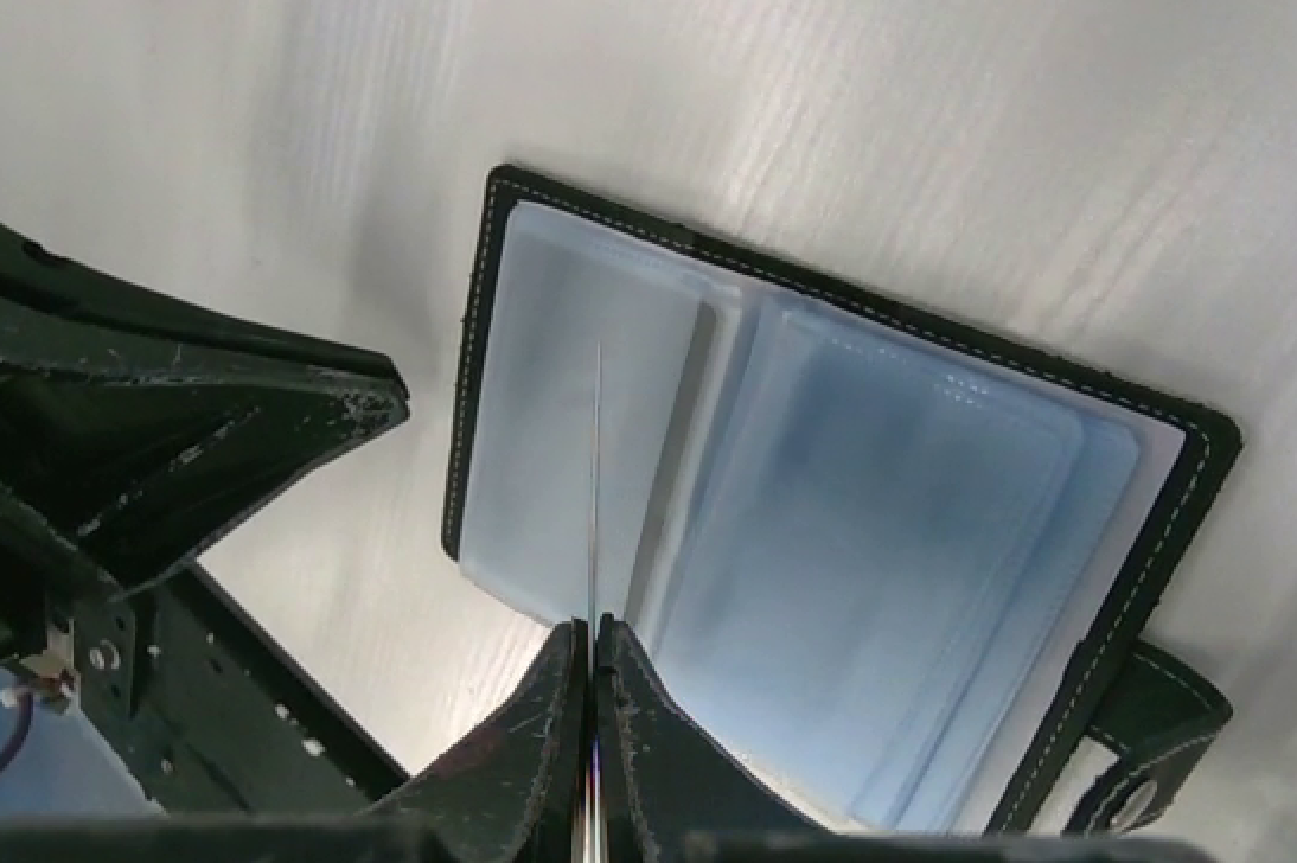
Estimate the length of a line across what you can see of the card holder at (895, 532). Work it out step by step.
Real span ≈ 16.0 cm
Opposite edges: (457, 417), (1158, 662)
Span in pixels = √((1158 − 457)² + (662 − 417)²) = 743 px
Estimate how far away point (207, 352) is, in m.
0.20
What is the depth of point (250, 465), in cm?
22.1
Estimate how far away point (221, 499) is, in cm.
22.3
